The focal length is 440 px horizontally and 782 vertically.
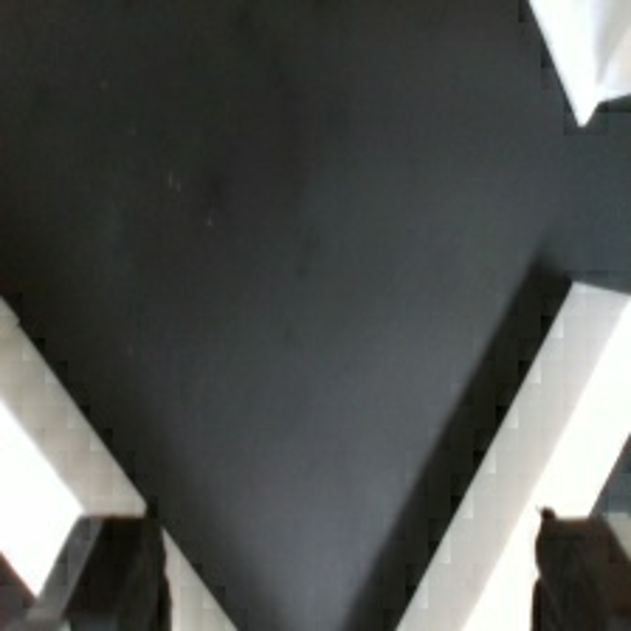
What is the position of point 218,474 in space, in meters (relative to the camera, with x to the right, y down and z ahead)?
(-0.039, 0.035, 0.169)

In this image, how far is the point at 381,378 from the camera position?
0.581 ft

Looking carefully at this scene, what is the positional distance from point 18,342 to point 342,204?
115 millimetres

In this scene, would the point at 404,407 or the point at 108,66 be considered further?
the point at 404,407

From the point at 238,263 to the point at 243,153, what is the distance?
2.3 cm

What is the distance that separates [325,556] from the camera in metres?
0.18

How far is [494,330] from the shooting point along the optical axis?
184 mm

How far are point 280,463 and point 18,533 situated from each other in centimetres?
8.4

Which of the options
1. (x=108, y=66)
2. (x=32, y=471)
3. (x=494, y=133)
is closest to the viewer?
(x=32, y=471)

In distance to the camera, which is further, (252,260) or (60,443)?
(252,260)

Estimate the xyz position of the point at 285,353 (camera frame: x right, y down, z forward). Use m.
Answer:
(-0.013, 0.009, 0.170)

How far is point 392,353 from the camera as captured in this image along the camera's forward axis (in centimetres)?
17.7

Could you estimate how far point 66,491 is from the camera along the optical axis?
0.13 meters

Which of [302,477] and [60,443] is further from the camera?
[302,477]

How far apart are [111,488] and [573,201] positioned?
0.19 metres

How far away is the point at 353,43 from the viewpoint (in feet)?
0.55

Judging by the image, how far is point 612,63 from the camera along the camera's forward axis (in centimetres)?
17.5

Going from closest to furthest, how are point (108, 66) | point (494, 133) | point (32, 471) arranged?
1. point (32, 471)
2. point (108, 66)
3. point (494, 133)

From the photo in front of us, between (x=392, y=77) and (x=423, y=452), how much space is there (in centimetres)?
8.5

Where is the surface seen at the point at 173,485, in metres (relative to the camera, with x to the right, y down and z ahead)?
(-0.055, 0.037, 0.167)

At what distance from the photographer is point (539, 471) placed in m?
0.16

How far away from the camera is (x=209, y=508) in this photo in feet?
0.56

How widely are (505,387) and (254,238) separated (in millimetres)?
109
